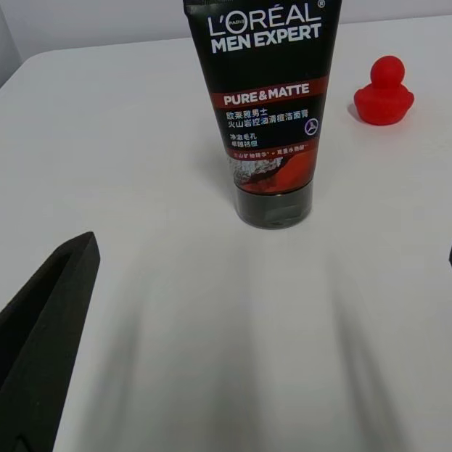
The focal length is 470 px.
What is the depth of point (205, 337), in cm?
23.0
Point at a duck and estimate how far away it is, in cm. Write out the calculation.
Position in the image: (384, 93)
Endpoints: (367, 123), (404, 66)
Size in pixels = √((404 - 367)² + (123 - 66)²) = 68 px
Physical size ≈ 5.0 cm
Depth = focal length × physical size / size in pixels = 470 × 5.0 / 68 = 34.6 cm
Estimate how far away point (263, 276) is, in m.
0.258
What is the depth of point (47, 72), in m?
0.535
